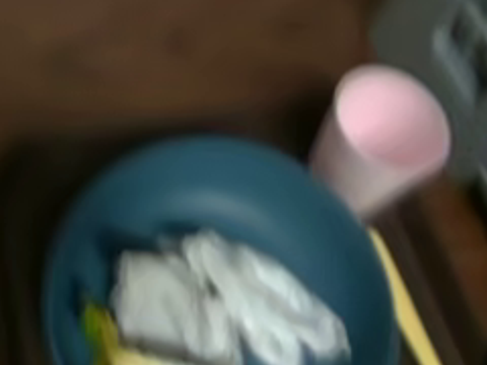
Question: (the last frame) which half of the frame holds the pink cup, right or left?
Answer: Right

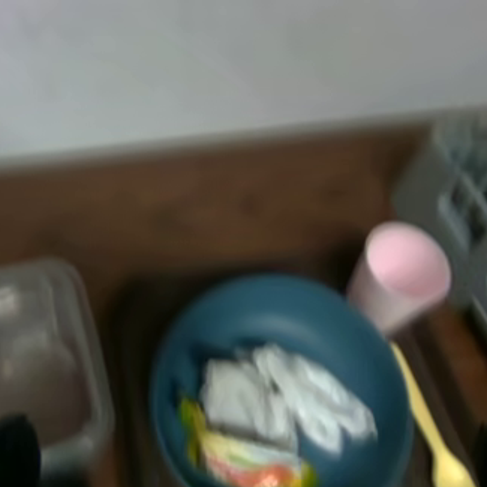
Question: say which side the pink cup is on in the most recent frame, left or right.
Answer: Right

